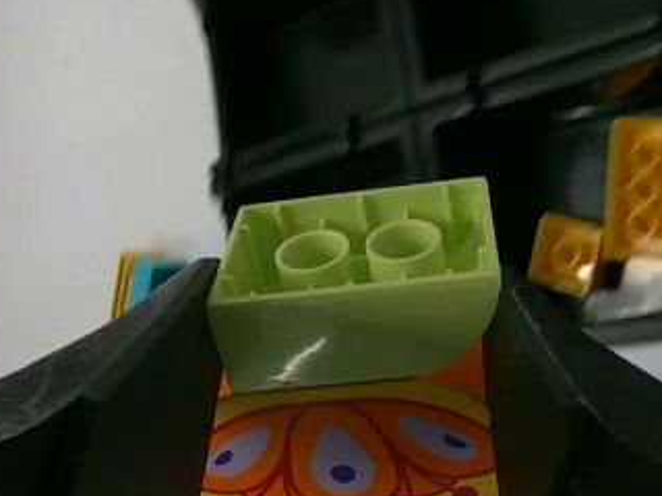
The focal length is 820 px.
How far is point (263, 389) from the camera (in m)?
0.139
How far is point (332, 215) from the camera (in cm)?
15.0
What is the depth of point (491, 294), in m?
0.132
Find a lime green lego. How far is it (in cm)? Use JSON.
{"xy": [350, 288], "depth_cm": 13.2}
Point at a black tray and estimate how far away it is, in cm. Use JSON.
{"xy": [433, 32], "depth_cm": 39.4}
